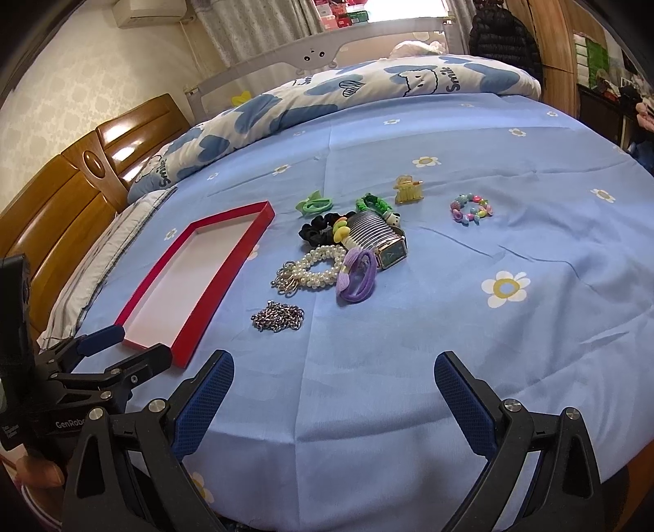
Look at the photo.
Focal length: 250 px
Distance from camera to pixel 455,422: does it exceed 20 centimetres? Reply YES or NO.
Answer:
NO
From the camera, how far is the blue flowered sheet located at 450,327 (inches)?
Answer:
about 7.0 inches
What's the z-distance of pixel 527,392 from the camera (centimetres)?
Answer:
about 12.1 centimetres
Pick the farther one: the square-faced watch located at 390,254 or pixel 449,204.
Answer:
pixel 449,204
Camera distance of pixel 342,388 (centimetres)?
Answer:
about 17.1 centimetres
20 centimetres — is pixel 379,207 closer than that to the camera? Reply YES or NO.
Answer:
NO
